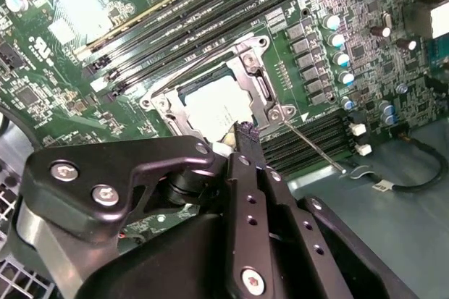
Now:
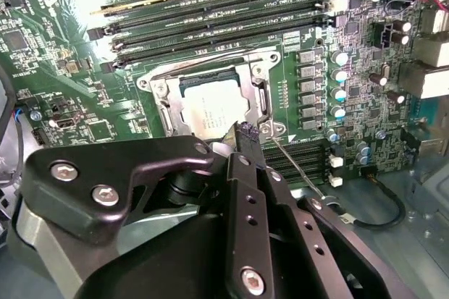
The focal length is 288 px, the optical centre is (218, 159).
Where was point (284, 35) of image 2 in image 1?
[266, 17]
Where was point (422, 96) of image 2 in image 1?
[434, 35]
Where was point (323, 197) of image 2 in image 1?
[353, 169]
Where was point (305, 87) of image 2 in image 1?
[303, 62]
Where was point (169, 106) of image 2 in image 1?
[174, 118]
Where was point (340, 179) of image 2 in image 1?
[368, 146]
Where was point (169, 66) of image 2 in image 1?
[164, 80]
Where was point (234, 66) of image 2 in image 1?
[225, 63]
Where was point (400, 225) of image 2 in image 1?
[444, 180]
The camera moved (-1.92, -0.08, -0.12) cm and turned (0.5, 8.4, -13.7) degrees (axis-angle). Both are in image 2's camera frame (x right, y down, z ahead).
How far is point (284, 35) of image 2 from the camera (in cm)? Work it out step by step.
In image 1: (266, 17)
Lens distortion: small
With the camera's turn undone = (266, 17) rotated by (-0.5, -8.4, 13.7) degrees = (255, 33)
Parallax in x = 255 − 284 = -29 px
Pixels from centre = 255 − 218 = 37 px
Depth = (focal length × move right − pixels from centre × move ahead) ÷ parallax = (288 × (-1.92) − 37 × (-0.12)) ÷ (-29) = (-552.96 − (-4.44)) ÷ (-29) = -548.52 ÷ (-29) = 18.9 cm
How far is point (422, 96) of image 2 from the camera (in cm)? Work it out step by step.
In image 1: (434, 35)
Lens distortion: small
With the camera's turn undone = (434, 35) rotated by (-0.5, -8.4, 13.7) degrees = (394, 94)
Parallax in x = 394 − 422 = -28 px
Pixels from centre = 394 − 218 = 176 px
Depth = (focal length × move right − pixels from centre × move ahead) ÷ parallax = (288 × (-1.92) − 176 × (-0.12)) ÷ (-28) = (-552.96 − (-21.12)) ÷ (-28) = -531.84 ÷ (-28) = 19.0 cm
